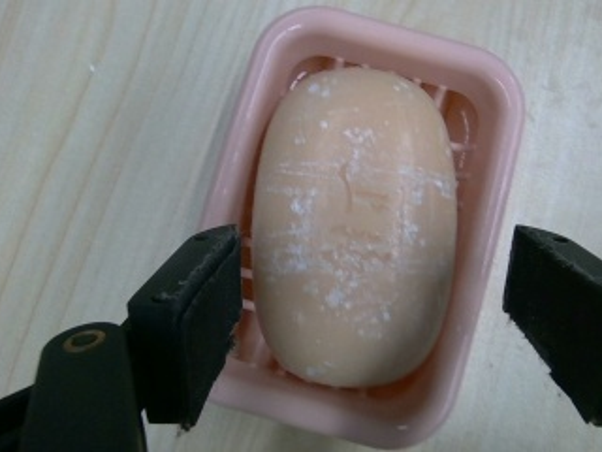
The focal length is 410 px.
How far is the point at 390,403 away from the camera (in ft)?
0.39

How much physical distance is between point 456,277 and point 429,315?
0.02 metres

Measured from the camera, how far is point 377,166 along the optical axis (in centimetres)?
10.6

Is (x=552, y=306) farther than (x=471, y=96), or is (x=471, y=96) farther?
(x=471, y=96)

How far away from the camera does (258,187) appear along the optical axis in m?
0.12

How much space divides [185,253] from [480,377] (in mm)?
117

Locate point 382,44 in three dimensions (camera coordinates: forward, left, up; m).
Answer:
(0.125, -0.026, 0.057)

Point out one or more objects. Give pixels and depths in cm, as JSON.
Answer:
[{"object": "pink plastic soap dish", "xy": [493, 104], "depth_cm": 11.9}]

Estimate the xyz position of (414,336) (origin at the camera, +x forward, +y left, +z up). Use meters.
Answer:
(0.106, -0.030, -0.029)

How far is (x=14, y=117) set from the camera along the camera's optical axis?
6.42 inches

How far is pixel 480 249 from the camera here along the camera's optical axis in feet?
0.38

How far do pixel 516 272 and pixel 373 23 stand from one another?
86mm

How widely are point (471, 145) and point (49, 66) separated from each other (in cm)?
15.8

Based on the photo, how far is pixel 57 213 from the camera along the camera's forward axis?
0.523 ft

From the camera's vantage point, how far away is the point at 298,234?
10.7 centimetres

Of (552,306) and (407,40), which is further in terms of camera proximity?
(407,40)

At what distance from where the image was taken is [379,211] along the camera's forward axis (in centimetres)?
10.5

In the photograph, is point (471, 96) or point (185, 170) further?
point (185, 170)
